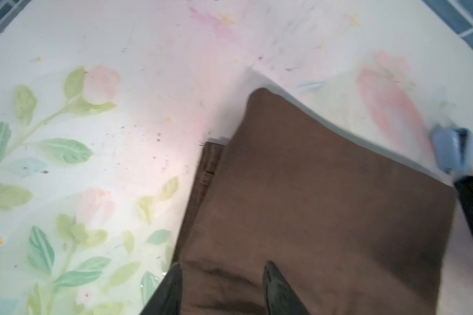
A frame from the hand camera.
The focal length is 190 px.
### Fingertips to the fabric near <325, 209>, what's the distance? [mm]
Approximately 187 millimetres.

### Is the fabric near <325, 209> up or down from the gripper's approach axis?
Down.

